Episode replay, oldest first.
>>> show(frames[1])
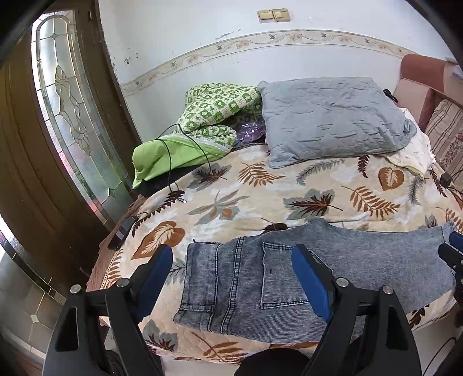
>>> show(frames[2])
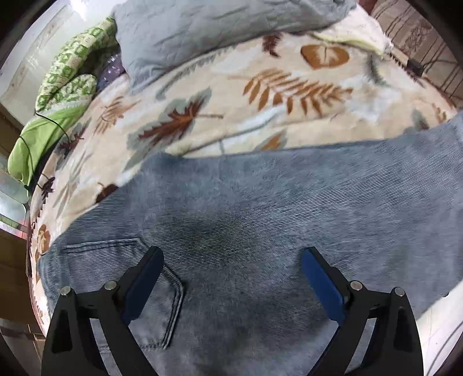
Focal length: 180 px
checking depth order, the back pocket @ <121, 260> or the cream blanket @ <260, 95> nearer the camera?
back pocket

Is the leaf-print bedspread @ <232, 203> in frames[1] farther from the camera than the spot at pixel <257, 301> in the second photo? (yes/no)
yes

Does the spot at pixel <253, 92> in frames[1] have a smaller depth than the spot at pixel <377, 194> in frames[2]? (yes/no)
no

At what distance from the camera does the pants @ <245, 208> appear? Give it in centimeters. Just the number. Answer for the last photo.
13.2

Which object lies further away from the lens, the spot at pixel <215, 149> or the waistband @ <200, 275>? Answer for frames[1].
spot at pixel <215, 149>

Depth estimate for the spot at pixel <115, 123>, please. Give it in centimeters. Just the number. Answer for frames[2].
27.7

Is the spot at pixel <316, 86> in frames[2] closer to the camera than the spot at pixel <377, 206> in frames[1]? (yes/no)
yes

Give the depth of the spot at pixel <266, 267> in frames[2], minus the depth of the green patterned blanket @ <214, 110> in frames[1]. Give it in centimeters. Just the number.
-52.9

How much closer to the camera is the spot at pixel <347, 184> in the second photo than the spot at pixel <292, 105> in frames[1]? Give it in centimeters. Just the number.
46.7

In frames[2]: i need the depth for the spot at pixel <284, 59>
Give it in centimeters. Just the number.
23.4

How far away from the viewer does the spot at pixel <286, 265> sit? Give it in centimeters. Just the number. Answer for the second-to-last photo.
27.7

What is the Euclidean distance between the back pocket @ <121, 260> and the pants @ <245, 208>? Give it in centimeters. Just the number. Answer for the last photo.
11.5

